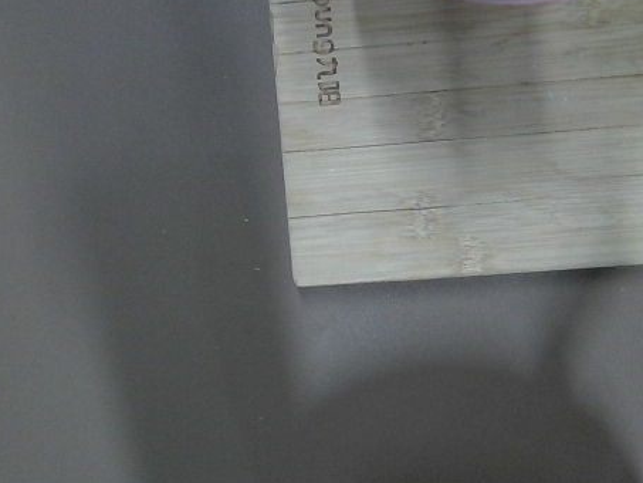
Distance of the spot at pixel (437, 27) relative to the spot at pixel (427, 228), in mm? Roughly 91 mm in a straight line.
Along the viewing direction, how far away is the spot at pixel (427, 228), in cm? The camera is 30.6 cm from the spot at pixel (427, 228).
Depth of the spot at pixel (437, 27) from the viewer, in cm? 29.2 cm or so.
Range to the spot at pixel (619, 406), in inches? 13.0 in, roughly.
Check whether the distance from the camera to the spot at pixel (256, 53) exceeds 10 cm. yes
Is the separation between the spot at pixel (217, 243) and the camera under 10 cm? no
